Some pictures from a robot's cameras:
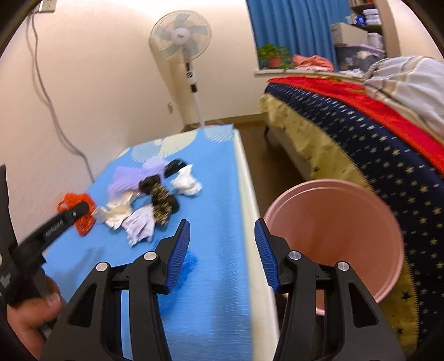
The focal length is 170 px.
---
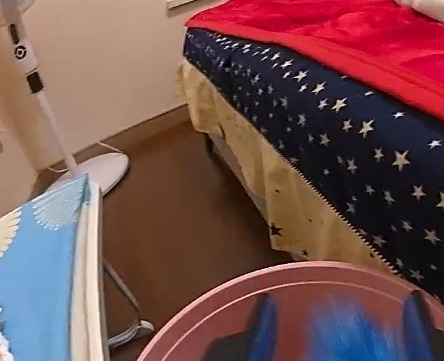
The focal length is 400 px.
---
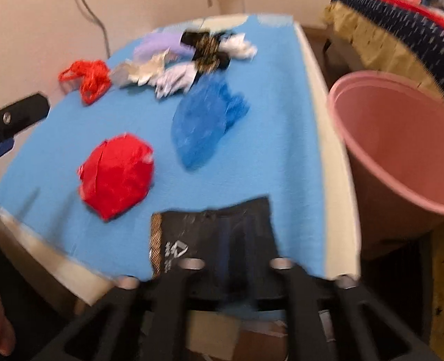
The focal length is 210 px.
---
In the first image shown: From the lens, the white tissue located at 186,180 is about 33.6 cm away.
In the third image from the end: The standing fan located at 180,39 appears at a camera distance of 82.5 cm.
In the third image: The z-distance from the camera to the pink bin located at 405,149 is 27.3 cm.
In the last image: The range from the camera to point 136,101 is 27.0 cm.
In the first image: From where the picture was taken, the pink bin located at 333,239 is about 31.9 cm away.
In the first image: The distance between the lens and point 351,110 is 27.6 cm.
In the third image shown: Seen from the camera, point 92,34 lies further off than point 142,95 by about 7.4 cm.
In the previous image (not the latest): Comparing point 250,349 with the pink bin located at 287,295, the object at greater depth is the pink bin located at 287,295.
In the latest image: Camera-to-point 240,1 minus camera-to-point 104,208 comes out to 96.7 cm.
